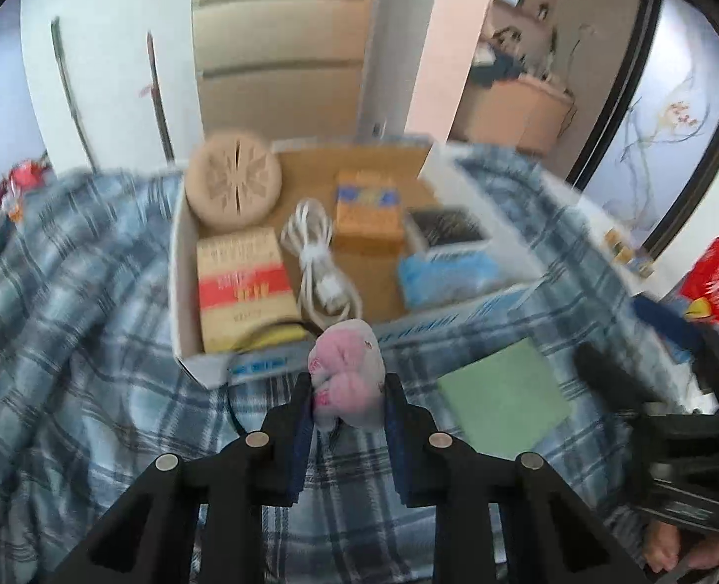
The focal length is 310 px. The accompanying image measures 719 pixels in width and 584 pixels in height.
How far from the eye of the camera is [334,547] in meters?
0.11

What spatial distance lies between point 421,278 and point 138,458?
0.661ft

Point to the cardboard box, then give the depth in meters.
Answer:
[180, 286], 0.148 meters

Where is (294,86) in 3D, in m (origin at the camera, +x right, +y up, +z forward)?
(-0.191, 0.637, 0.769)

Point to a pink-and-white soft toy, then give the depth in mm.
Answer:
(346, 370), 104 mm

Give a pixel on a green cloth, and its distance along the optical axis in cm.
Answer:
[510,390], 17.3 cm

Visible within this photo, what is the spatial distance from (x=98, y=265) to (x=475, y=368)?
28.6 cm

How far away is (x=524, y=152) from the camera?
1.65 m

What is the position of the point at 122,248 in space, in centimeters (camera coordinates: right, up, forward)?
(-19.4, 3.8, 19.4)

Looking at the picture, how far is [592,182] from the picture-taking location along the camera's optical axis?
1.41 meters

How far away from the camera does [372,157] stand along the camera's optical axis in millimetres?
275

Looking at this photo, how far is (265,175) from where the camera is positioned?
0.23 metres

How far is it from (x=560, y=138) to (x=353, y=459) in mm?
2053

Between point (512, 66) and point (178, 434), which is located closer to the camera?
point (178, 434)

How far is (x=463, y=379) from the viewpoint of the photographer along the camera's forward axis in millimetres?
171

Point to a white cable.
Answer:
(316,261)

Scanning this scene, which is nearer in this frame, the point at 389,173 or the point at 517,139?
the point at 389,173

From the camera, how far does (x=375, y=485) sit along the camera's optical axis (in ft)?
0.45

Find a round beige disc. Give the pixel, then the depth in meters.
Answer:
[233,186], 0.211 meters

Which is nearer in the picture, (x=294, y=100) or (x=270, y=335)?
(x=270, y=335)

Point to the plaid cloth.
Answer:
(76, 325)

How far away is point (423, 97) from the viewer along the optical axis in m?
1.01

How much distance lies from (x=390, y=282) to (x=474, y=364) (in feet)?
0.27
